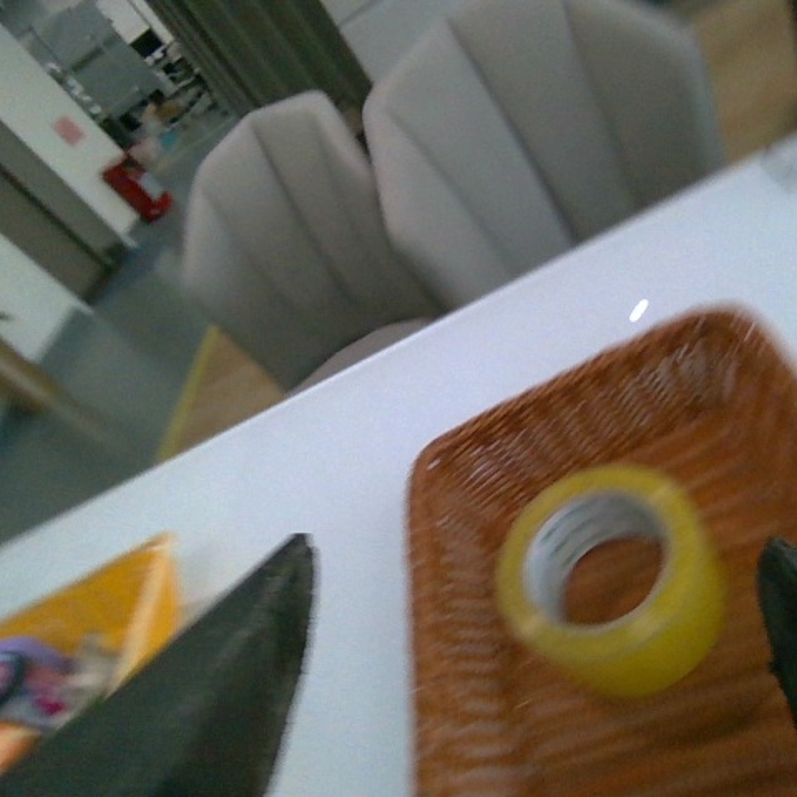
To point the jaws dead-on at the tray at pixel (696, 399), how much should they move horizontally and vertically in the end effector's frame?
right 13.3 centimetres; down 14.4 centimetres
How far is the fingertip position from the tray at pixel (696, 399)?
36.1 centimetres
